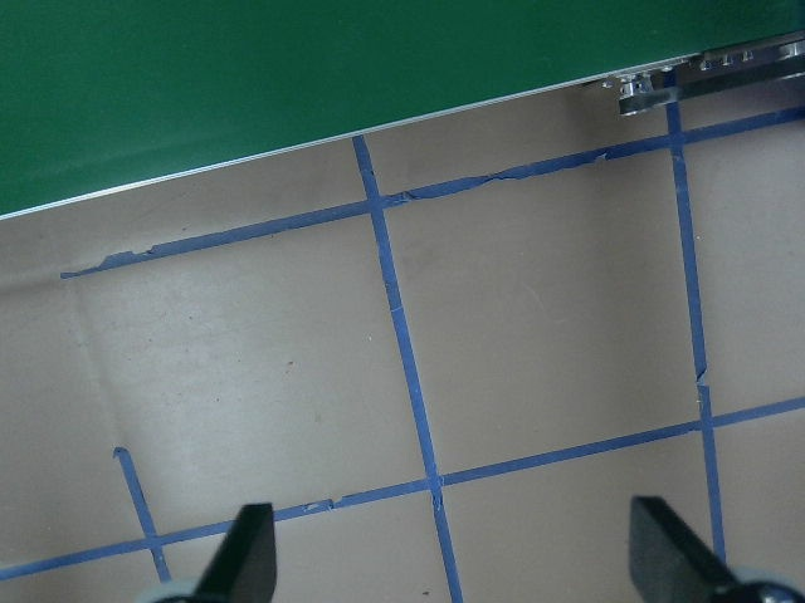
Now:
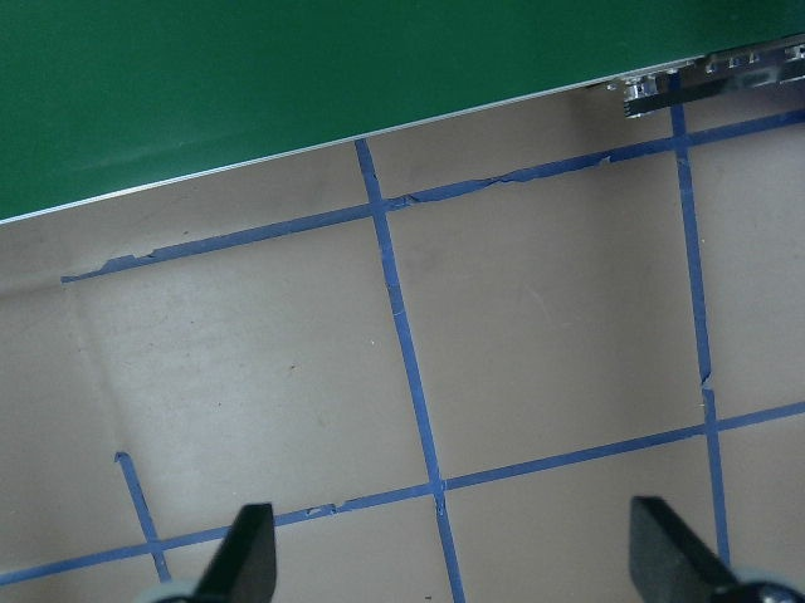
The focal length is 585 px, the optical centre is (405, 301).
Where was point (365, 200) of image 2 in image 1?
[363, 197]
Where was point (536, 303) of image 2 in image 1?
[533, 299]
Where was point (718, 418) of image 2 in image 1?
[714, 415]
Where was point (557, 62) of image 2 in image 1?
[553, 59]
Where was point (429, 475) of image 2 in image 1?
[426, 471]
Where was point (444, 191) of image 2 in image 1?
[441, 188]
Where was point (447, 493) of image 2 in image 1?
[444, 488]
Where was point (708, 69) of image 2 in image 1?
[703, 67]
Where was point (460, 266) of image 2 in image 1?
[458, 263]
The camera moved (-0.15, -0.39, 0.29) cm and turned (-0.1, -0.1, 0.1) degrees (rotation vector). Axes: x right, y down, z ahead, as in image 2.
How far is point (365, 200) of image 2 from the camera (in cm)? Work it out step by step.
Same point in image 1: (363, 197)
Lens distortion: small
Without the rotation = (363, 197) rotated by (0.1, 0.1, -0.1) degrees = (364, 196)
Parallax in y = 196 − 200 = -4 px, too small to triangulate
Depth ≈ 44.7 cm
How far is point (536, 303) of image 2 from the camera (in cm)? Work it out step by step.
Same point in image 1: (533, 299)
Lens distortion: small
Without the rotation = (533, 299) rotated by (0.1, 0.1, -0.1) degrees = (534, 298)
Parallax in y = 298 − 303 = -5 px, too small to triangulate
Depth ≈ 46.8 cm
